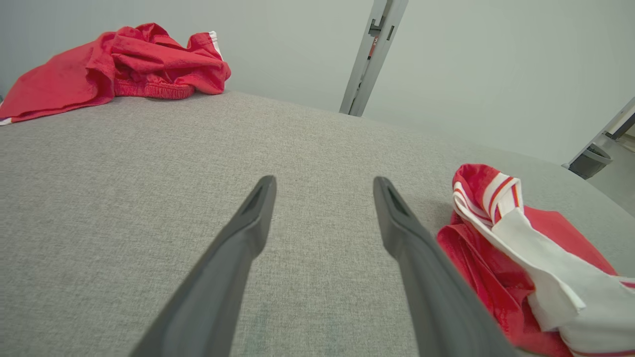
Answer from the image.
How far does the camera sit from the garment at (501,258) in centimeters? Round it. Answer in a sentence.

The garment at (501,258) appears at a camera distance of 20 cm.

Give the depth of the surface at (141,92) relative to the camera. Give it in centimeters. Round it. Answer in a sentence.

Looking through the camera, the surface at (141,92) is about 32 cm away.

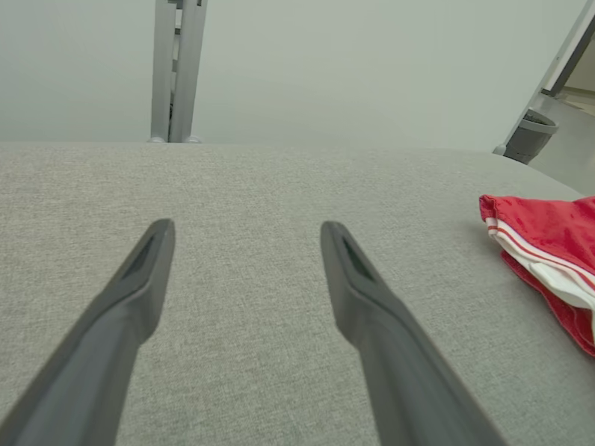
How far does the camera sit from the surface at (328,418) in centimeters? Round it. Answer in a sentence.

The surface at (328,418) appears at a camera distance of 17 cm.

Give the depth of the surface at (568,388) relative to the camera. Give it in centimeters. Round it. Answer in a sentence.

Looking through the camera, the surface at (568,388) is about 24 cm away.

